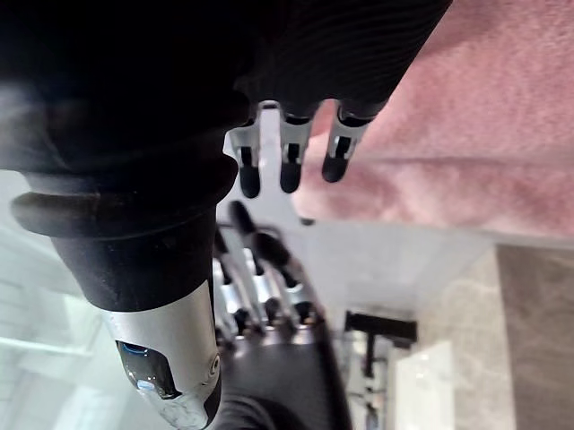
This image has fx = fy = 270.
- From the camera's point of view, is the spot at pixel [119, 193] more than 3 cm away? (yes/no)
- yes
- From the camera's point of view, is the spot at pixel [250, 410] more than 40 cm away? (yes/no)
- no
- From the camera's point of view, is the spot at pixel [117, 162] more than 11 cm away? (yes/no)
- no
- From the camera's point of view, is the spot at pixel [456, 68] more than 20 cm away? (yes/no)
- no
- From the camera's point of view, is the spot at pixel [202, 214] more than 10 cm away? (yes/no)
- no
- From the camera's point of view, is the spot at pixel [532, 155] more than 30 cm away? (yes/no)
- no
